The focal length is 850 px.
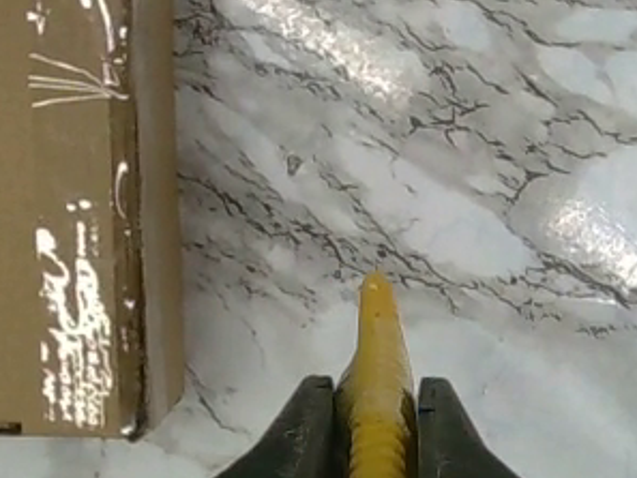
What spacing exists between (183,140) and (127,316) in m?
0.074

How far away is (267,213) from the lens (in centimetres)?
29.0

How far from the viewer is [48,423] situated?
249 millimetres

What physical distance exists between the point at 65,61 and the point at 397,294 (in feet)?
0.407

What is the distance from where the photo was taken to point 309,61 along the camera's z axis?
0.286 metres

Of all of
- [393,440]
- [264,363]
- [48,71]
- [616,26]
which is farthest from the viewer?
[264,363]

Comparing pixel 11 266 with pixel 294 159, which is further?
pixel 294 159

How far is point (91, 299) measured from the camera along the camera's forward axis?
0.804 ft

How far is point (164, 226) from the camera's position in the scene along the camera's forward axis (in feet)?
0.896

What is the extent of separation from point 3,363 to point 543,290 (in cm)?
16.8

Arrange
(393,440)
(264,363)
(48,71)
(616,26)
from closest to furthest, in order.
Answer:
(393,440), (48,71), (616,26), (264,363)

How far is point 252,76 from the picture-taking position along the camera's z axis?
28.9cm

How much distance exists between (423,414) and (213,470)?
7.52 inches

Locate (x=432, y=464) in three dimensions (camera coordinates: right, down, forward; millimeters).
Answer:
(14, 27, 101)

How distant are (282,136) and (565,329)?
11.5 cm

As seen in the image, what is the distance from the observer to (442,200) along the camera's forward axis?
0.918 feet

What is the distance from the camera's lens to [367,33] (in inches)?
11.10

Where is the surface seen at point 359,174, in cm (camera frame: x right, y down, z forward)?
(1.4, -2.1, 28.4)

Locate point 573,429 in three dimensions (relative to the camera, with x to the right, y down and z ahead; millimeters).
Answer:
(86, 65, 275)

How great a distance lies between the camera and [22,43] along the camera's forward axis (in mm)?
245

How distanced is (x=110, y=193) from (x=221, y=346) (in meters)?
0.076

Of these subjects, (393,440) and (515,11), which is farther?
(515,11)
